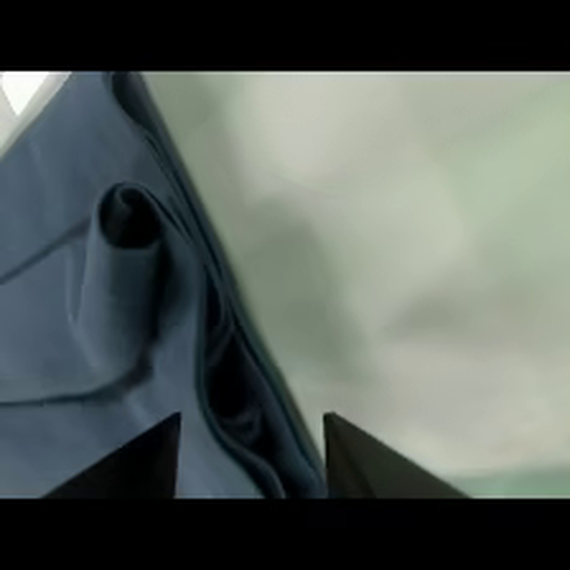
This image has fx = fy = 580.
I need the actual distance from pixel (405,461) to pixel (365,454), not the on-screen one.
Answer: 1.1 cm
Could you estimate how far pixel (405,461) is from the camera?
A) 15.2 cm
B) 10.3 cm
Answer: A)
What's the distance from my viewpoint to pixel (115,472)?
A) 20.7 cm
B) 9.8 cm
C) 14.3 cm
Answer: C)
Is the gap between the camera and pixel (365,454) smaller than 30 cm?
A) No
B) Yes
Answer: B)
